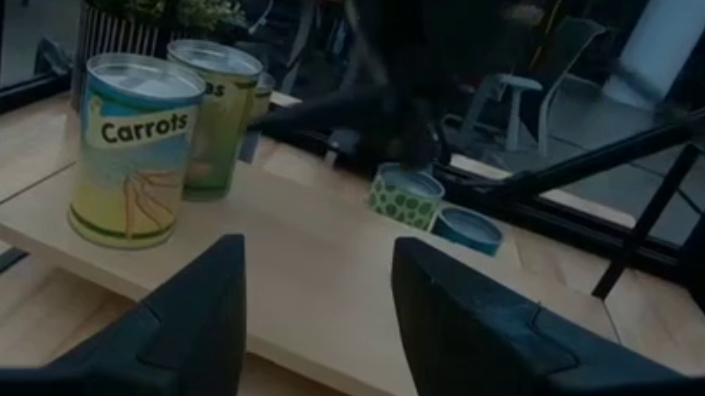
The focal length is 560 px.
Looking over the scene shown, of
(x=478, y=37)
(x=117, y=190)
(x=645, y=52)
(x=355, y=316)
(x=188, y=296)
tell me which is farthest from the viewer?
(x=645, y=52)

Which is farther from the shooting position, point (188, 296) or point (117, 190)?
point (117, 190)

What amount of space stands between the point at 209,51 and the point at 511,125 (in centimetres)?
262.7

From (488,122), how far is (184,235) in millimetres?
2697

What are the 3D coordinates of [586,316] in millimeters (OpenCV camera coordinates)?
(171, 87, 445)

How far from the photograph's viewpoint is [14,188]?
0.400 metres

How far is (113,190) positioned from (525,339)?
0.283 meters

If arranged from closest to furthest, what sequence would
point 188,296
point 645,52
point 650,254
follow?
point 188,296 < point 650,254 < point 645,52

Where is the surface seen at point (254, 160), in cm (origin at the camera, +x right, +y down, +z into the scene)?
(-10.7, -4.0, 60.2)

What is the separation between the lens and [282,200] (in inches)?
17.37

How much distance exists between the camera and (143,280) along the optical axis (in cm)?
30.3

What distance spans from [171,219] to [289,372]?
11.8cm

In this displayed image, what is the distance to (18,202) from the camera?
32.5 cm

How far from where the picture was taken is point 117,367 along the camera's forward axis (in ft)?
0.184

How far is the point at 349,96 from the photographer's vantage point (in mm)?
304

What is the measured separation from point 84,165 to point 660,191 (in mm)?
400

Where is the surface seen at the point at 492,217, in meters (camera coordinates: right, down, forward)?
(0.158, 0.022, 0.673)

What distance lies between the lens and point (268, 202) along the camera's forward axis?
434 mm

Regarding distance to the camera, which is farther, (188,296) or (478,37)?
(478,37)

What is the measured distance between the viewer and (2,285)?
0.315 m

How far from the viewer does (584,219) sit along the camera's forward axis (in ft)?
2.330

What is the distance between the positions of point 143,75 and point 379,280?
20.3cm

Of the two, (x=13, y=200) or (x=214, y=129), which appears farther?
(x=214, y=129)
